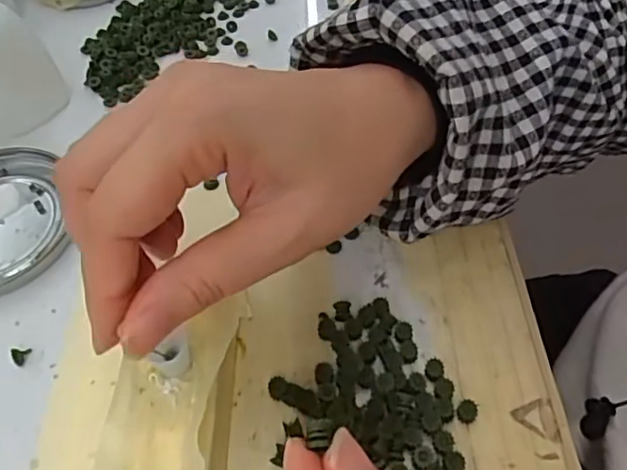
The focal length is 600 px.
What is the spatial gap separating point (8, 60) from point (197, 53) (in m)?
0.101

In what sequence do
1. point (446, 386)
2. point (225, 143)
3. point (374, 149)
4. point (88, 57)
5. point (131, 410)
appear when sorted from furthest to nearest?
point (88, 57), point (446, 386), point (131, 410), point (374, 149), point (225, 143)

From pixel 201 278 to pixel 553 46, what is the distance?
0.162m

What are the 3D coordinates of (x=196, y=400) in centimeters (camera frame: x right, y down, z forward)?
(-3.9, 5.3, 21.4)

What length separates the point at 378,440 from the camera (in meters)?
0.226

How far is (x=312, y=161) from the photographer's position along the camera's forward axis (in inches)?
7.11

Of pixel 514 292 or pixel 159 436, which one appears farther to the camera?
pixel 514 292

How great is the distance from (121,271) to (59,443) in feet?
0.322

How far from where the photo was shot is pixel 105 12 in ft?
1.234

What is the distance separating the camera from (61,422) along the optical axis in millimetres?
248

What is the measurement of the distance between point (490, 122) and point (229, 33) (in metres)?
0.211

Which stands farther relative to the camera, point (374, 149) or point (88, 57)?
point (88, 57)

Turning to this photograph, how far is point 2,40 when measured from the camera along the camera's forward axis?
0.962 ft

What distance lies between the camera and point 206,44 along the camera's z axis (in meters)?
0.356

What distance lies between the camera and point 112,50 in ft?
1.148

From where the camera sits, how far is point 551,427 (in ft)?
0.767

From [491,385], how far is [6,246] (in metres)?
0.223

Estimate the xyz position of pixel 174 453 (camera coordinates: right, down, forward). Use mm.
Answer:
(-44, 67, 207)

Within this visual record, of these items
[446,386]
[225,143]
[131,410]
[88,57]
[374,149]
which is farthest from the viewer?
[88,57]

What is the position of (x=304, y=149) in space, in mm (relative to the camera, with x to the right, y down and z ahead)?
(-2, -27, 178)

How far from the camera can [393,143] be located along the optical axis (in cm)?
19.8

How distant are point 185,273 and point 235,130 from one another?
0.046 metres

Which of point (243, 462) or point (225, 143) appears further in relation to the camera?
point (243, 462)
